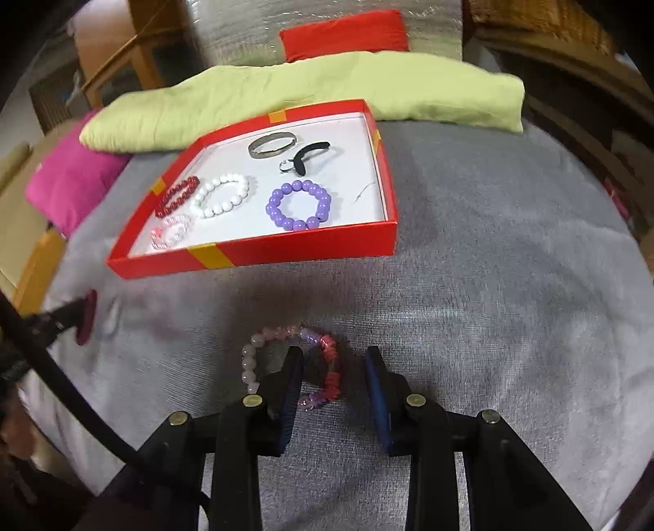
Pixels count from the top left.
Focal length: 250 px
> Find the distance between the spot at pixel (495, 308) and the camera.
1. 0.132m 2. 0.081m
1
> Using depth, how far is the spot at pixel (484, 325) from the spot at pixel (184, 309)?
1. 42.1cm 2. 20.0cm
2
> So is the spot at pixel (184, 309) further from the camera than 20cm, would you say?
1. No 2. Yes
1
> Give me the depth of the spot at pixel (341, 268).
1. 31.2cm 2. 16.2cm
2
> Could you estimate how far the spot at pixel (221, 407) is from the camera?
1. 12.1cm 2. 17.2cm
1
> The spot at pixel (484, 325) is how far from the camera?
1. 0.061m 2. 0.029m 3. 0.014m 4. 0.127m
4
